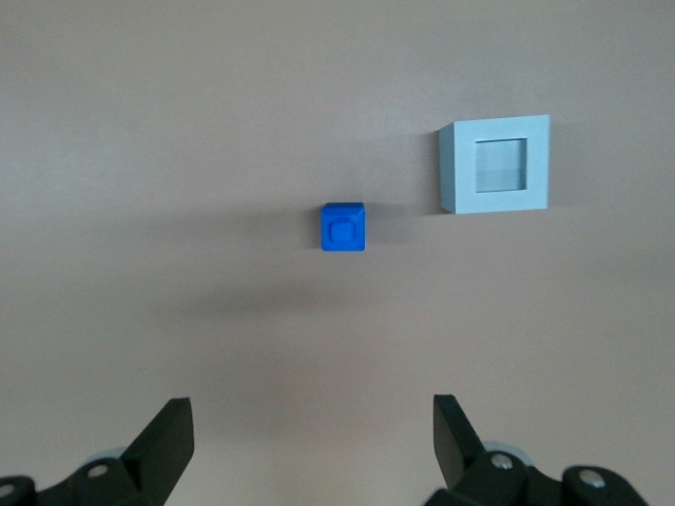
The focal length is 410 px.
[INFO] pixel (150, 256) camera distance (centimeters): 51.3
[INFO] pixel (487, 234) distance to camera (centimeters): 49.0
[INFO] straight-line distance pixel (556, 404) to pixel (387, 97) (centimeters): 44.5
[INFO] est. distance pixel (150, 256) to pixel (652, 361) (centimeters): 65.1
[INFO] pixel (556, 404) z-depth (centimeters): 52.8
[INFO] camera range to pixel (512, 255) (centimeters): 49.4
